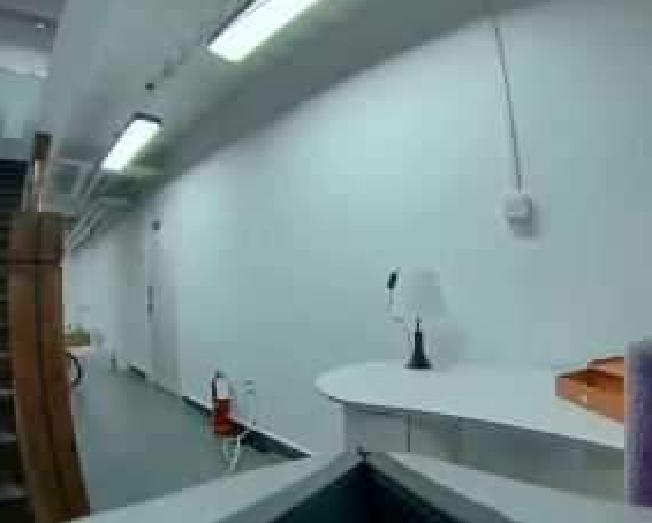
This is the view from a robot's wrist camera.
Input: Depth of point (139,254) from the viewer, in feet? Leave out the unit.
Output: 13.0
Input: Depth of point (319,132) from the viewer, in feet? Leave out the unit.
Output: 6.2
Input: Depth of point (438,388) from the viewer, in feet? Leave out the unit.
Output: 3.1
